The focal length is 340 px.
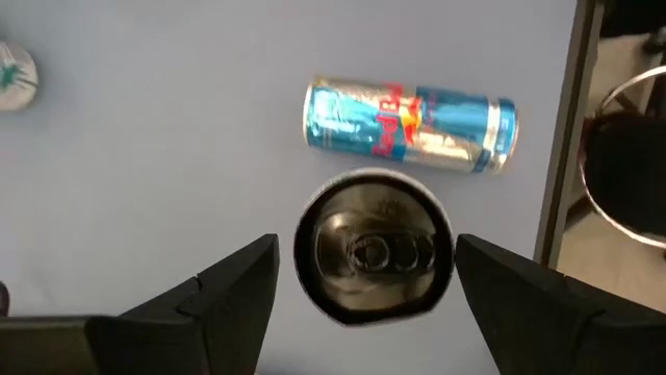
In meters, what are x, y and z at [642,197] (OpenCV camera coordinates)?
(0.403, 0.009, 0.439)

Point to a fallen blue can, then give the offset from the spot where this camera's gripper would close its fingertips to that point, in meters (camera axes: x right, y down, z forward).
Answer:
[410, 124], offset (0.038, -0.062, 0.108)

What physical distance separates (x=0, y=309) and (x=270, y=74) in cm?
31.4

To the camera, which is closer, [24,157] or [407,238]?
[407,238]

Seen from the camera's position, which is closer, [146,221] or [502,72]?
[502,72]

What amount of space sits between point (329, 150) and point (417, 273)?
0.485 feet

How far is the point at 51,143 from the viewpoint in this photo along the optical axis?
0.978 ft

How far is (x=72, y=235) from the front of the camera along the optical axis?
0.302 m

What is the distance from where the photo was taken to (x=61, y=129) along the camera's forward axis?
0.970ft

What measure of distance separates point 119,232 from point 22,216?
0.319 ft

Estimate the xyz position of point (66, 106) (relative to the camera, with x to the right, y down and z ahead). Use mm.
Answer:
(-238, -74, 294)

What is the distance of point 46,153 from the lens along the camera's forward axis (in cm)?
29.9

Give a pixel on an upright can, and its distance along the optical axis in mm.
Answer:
[372, 248], 117 mm

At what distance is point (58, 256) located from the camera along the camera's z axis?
305 millimetres

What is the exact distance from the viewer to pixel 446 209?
0.868 ft

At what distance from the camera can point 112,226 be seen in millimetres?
297

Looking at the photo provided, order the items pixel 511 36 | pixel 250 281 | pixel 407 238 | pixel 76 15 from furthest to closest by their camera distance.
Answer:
pixel 76 15, pixel 511 36, pixel 407 238, pixel 250 281

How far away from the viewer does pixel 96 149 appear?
0.293 metres

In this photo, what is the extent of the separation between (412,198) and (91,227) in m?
0.309
